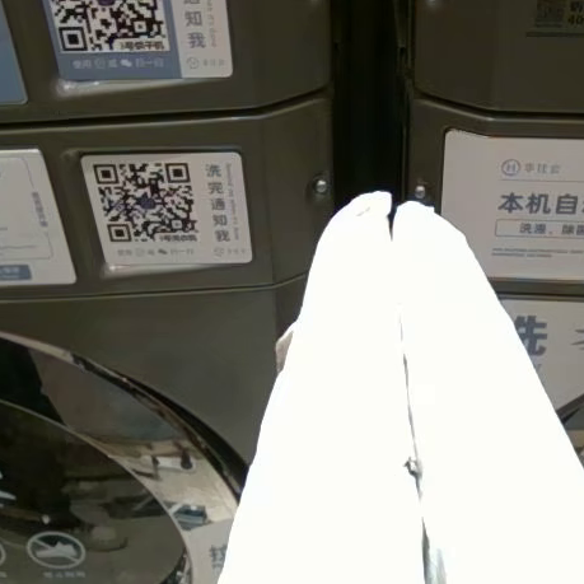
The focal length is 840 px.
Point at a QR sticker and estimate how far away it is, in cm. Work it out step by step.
Location: (168, 197)
Edge pixels: (94, 211), (245, 207)
Apparent size = sqrt((245 - 94)^2 + (211 - 207)^2) = 151 px
True size: about 10.0 cm
Depth = focal length * true size / apparent size = 840 * 10.0 / 151 = 55.6 cm
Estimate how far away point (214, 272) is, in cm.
58.9
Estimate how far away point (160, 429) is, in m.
0.693
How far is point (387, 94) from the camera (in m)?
0.549
